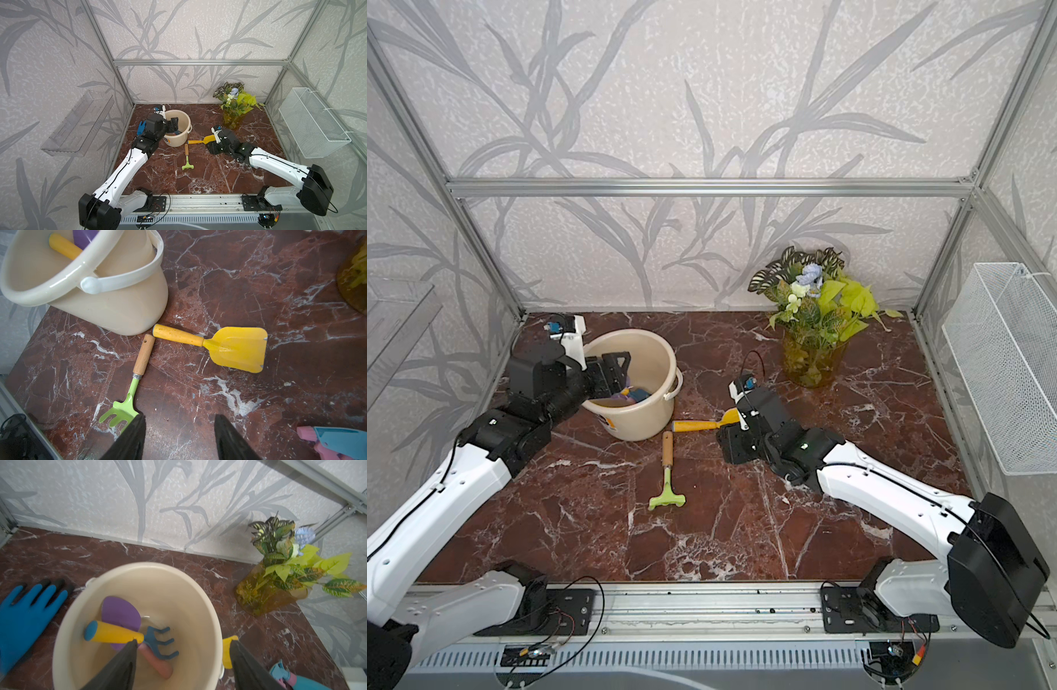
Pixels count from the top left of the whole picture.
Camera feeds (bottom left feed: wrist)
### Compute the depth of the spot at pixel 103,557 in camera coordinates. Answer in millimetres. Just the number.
420

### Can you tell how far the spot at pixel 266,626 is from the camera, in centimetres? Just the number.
49.1

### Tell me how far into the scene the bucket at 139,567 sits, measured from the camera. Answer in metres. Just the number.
0.227

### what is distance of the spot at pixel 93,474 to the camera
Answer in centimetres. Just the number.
35.3

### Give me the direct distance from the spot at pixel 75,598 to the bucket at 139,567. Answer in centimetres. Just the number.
23.2

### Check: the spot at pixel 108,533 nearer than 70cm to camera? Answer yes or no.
Yes.

